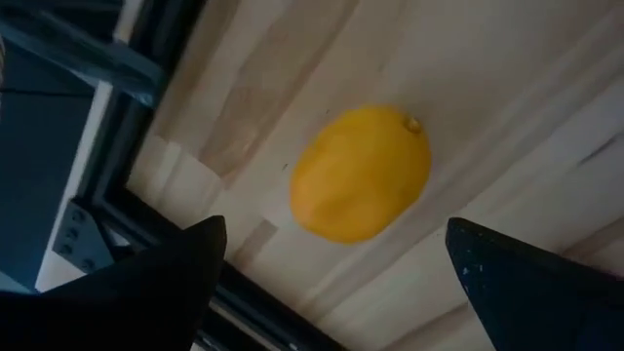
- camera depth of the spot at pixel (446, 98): 15.0 cm.
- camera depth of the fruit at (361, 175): 12.6 cm.
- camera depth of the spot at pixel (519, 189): 15.9 cm.
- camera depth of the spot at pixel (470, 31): 13.7 cm.
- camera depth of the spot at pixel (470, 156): 15.8 cm.
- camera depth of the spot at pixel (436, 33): 14.0 cm.
